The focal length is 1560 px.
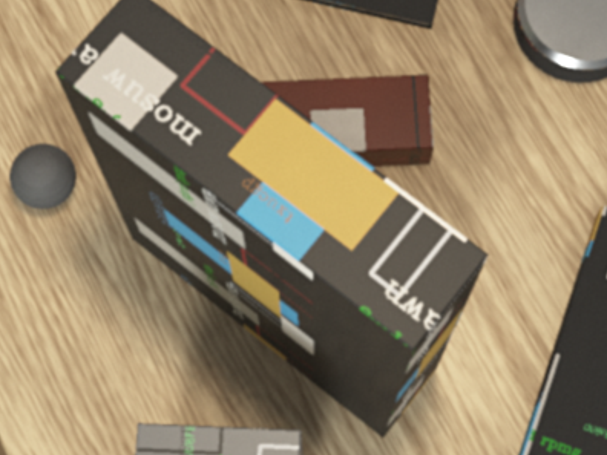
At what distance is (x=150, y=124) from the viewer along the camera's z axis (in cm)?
67.9

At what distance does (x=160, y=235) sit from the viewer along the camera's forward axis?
88.3 centimetres

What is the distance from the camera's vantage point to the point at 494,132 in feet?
3.28

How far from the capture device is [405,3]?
3.315 ft

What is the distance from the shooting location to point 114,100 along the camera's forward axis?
2.236 ft

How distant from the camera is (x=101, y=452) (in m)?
0.95

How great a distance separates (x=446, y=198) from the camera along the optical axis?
98.8 centimetres

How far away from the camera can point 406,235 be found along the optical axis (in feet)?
2.18

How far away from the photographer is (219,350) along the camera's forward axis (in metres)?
0.97
